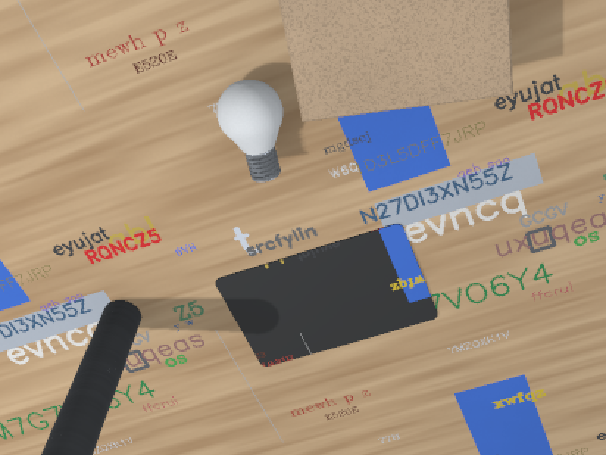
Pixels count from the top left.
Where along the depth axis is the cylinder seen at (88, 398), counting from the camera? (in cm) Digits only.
30.1
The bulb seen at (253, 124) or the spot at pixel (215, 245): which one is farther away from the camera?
spot at pixel (215, 245)
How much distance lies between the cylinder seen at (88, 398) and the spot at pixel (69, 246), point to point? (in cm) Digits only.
6.8
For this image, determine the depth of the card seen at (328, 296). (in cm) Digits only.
34.3
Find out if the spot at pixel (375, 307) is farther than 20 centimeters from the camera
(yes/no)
Yes
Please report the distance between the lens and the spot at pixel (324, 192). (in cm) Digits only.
31.5
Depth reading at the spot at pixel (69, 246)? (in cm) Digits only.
33.7
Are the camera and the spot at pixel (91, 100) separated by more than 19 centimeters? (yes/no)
Yes
